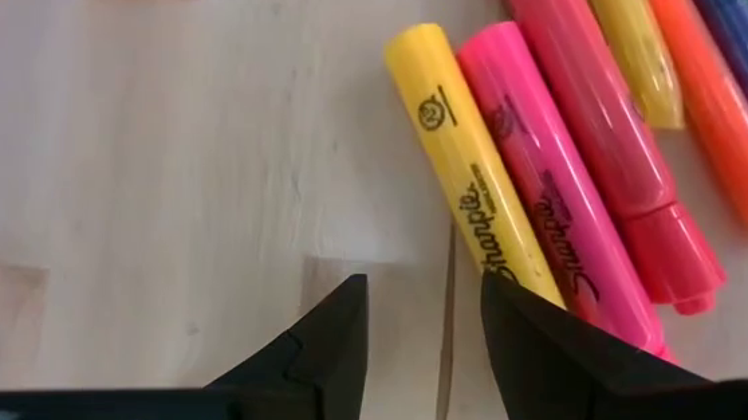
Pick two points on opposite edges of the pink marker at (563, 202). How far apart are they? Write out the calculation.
Actual size ≈ 1.8 cm
Edges: (530, 219), (594, 187)
Size in pixels = √((594 - 530)² + (219 - 187)²) = 72 px
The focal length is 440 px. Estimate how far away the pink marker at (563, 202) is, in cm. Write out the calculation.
Distance from the camera = focal length × actual size / size in pixels = 440 × 1.8 / 72 = 11.0 cm
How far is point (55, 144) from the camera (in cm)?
14.4
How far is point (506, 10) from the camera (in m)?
0.131
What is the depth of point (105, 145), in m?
0.142
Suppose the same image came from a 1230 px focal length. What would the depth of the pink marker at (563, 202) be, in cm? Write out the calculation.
Distance from the camera = focal length × actual size / size in pixels = 1230 × 1.8 / 72 = 30.8 cm
